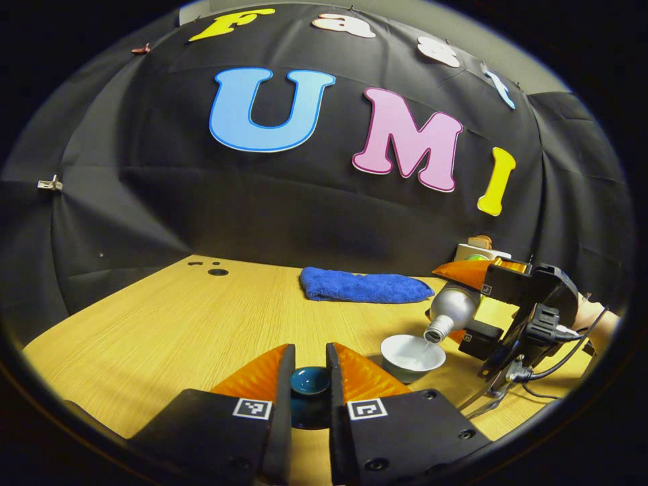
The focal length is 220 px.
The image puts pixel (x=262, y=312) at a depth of thirty-four centimetres.
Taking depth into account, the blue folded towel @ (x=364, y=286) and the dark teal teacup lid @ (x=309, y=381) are forty centimetres apart.
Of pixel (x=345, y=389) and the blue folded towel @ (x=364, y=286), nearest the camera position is pixel (x=345, y=389).
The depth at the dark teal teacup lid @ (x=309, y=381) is ten centimetres.
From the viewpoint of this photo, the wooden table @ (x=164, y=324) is twenty-two centimetres away.
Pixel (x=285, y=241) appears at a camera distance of sixty centimetres.
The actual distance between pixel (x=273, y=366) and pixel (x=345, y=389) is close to five centimetres.
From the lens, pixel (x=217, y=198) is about fifty-two centimetres away.
